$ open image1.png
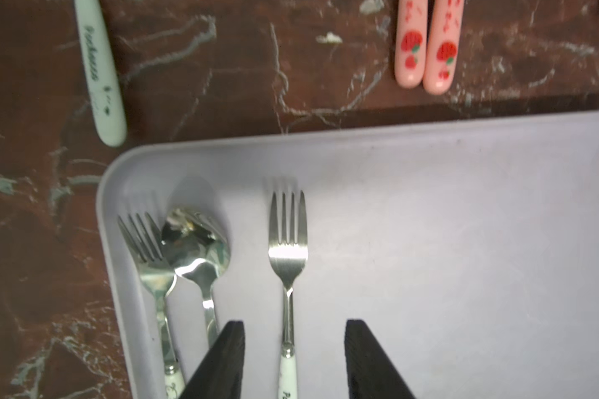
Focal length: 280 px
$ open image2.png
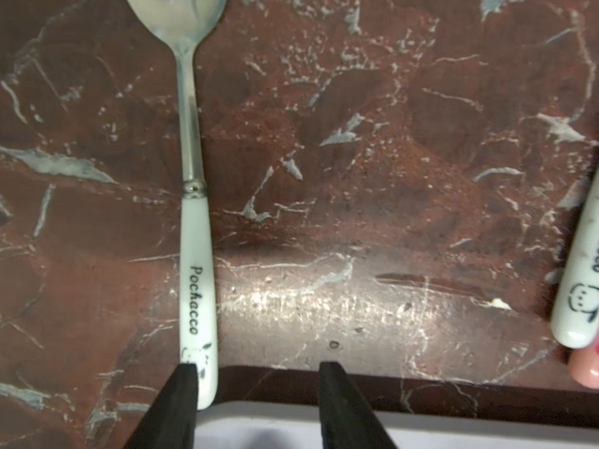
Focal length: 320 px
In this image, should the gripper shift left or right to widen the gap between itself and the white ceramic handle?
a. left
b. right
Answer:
a.
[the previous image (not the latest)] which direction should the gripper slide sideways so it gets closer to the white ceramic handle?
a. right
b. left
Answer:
b.
